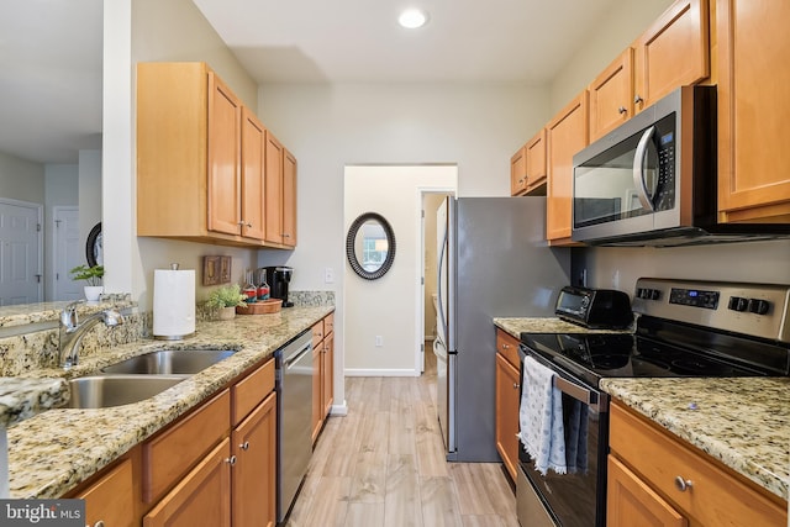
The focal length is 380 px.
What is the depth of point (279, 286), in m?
2.943
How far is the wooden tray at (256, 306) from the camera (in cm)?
252.9
